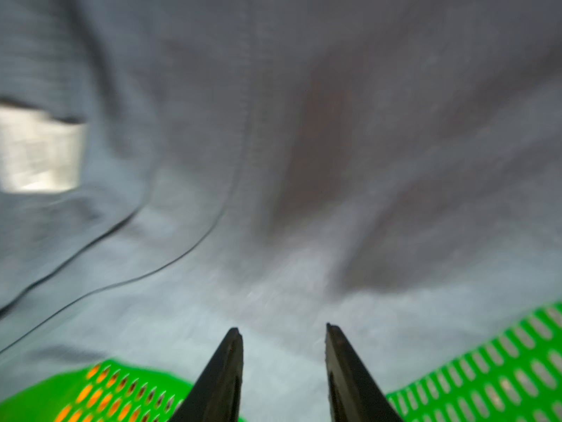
- Can you tell me whether point 174,335 or point 383,398 is closer to the camera?
- point 383,398
- What is the Euclidean distance between point 383,272 and point 444,150?
- 5.1 cm
- For point 383,272 and point 444,150, which is farther from the camera?
- point 383,272
